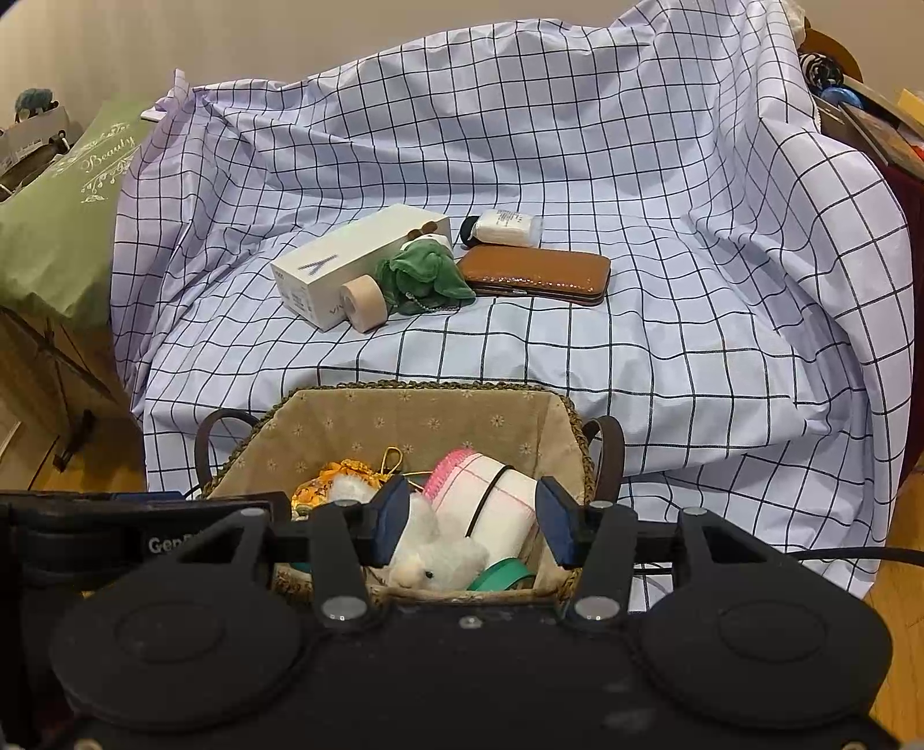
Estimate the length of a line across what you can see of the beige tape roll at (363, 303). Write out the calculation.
True size ≈ 4.7 cm
Edge pixels: (353, 280), (374, 329)
Size in pixels = √((374 − 353)² + (329 − 280)²) = 53 px
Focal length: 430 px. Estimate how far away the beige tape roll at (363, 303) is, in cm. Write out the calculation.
Distance = focal length × true size / size in pixels = 430 × 4.7 / 53 = 38.1 cm
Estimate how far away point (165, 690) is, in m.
0.03
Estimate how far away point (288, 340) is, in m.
0.39
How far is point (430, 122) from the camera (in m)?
0.54
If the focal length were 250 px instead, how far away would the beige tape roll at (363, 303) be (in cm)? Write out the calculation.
Distance = focal length × true size / size in pixels = 250 × 4.7 / 53 = 22.2 cm
